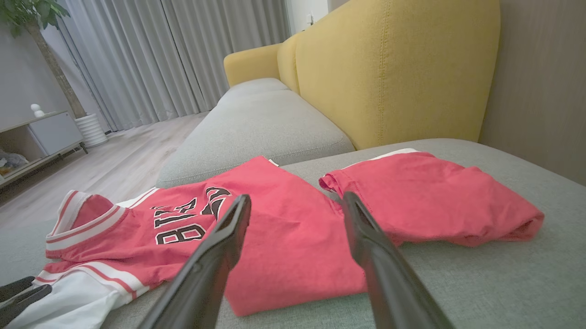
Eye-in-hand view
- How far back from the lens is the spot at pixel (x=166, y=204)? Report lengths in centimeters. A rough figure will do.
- 35 cm
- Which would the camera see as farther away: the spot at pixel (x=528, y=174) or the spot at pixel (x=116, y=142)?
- the spot at pixel (x=116, y=142)
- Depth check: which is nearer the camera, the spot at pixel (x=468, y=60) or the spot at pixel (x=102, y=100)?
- the spot at pixel (x=468, y=60)
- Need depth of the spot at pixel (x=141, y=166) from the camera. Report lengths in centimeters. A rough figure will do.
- 176 cm
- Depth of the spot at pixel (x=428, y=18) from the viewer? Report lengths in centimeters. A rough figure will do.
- 43 cm
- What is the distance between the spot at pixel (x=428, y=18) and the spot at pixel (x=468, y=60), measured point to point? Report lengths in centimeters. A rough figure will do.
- 13 cm
